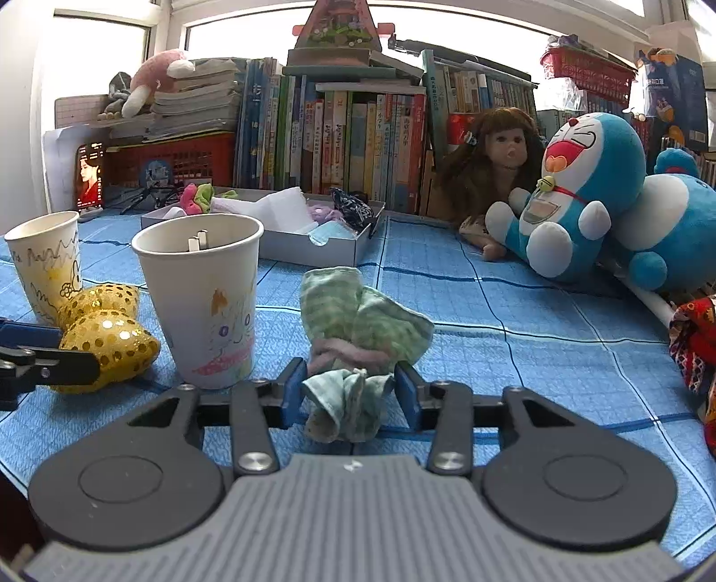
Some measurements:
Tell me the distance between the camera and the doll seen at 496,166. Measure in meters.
~0.458 m
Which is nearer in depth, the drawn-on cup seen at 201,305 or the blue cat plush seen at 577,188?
the drawn-on cup
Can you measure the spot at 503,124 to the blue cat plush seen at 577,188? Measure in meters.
~0.177 m
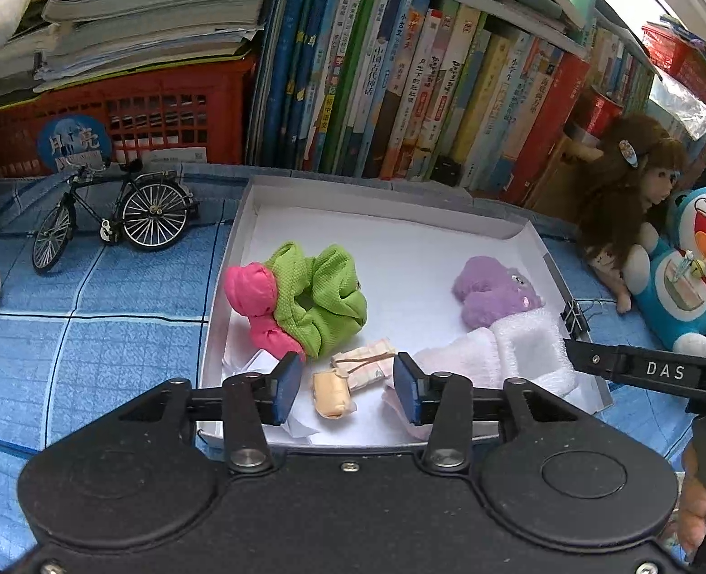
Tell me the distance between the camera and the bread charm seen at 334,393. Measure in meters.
~0.196 m
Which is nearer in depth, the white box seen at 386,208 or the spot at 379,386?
the spot at 379,386
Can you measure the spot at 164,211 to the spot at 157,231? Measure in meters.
~0.020 m
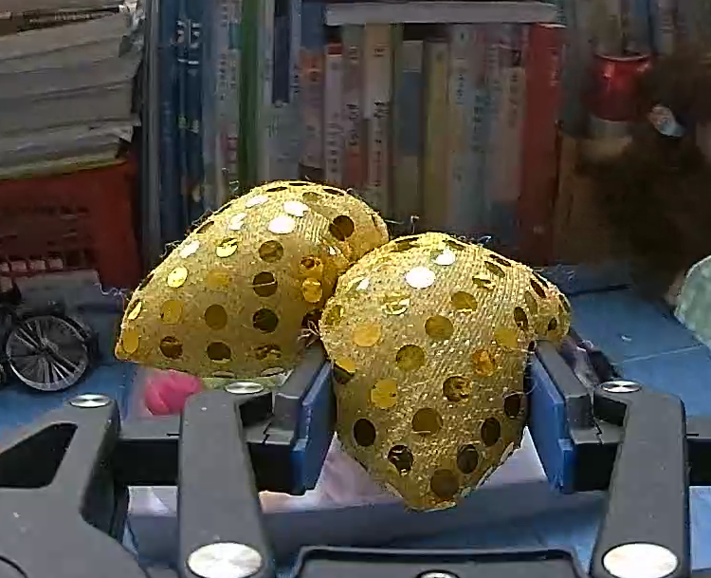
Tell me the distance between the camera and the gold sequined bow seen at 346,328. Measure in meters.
~0.141 m
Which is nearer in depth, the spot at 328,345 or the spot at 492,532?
the spot at 328,345
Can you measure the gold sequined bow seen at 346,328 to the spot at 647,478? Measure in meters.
~0.075 m
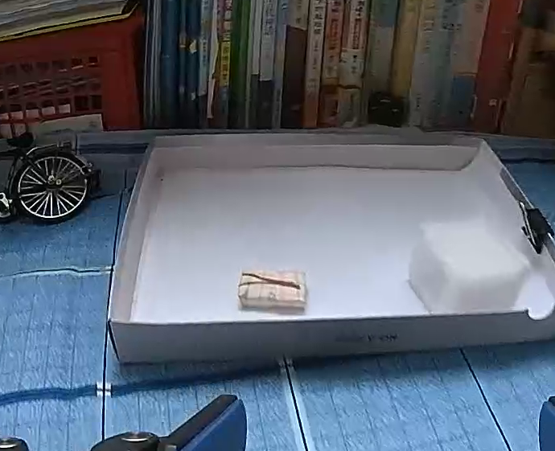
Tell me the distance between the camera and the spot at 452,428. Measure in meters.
~0.315 m
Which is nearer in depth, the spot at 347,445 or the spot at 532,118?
the spot at 347,445
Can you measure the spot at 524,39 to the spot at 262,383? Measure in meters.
~0.438 m
